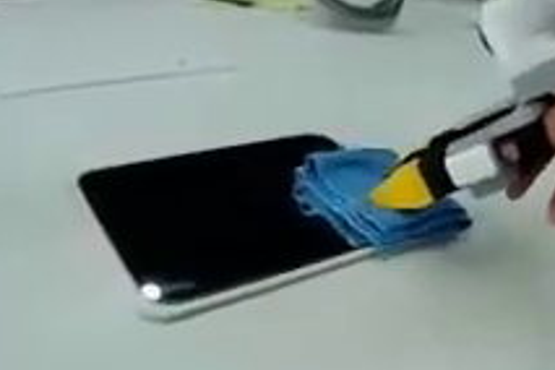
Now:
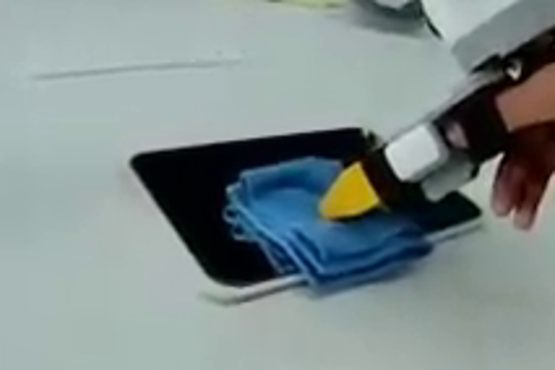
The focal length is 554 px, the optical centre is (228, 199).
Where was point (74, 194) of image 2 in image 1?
[39, 211]
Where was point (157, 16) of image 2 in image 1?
[131, 27]
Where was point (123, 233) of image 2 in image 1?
[86, 249]
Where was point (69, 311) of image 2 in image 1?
[30, 329]
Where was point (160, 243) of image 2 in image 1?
[122, 258]
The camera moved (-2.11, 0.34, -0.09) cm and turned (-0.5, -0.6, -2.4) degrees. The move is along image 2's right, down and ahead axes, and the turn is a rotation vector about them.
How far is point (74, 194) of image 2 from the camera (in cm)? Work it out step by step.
Match in image 1: (39, 211)
Lens distortion: too large to triangulate
Depth ≈ 37.1 cm
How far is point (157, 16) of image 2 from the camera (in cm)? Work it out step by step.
Match in image 1: (131, 27)
Lens distortion: too large to triangulate
Depth ≈ 83.2 cm
